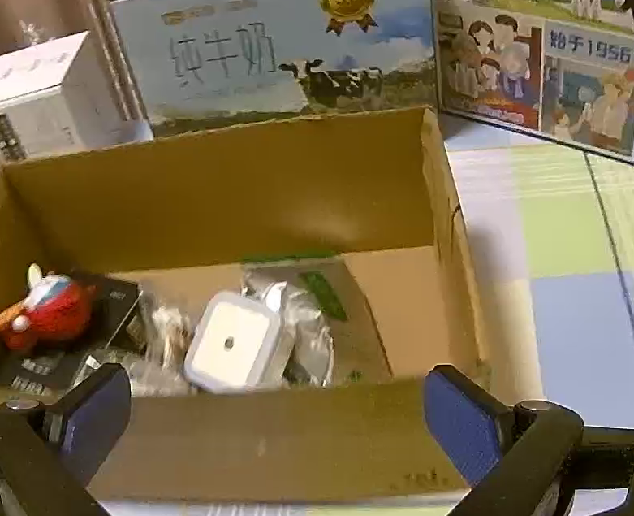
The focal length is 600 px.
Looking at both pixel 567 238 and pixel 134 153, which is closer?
pixel 134 153

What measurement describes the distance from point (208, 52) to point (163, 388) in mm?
287

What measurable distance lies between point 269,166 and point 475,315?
211mm

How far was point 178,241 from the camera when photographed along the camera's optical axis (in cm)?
47.2

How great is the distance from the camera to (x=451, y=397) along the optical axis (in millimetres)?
116

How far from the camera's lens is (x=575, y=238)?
460 millimetres

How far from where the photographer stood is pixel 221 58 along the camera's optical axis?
0.50 meters

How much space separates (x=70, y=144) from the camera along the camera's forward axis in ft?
1.81

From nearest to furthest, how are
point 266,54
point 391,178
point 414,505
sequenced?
1. point 414,505
2. point 391,178
3. point 266,54

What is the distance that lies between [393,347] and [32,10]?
146.3cm

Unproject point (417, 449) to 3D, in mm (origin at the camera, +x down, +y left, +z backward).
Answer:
(94, -50, -288)

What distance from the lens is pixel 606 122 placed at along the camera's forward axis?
1.631 ft

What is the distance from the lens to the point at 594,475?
8.6 centimetres

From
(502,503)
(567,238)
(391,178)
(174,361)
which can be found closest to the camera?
(502,503)

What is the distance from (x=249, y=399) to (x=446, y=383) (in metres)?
0.15

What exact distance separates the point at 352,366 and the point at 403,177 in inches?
5.55

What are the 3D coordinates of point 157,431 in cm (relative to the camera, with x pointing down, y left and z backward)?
(8.4, 7.5, -27.8)

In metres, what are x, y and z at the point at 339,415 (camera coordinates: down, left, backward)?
(0.069, -0.010, -0.262)

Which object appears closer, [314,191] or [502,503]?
[502,503]

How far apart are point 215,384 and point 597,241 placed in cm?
31.3

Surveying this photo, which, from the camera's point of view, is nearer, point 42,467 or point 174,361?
point 42,467

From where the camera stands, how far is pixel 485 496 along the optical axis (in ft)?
0.23

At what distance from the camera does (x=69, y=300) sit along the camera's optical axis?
0.38m
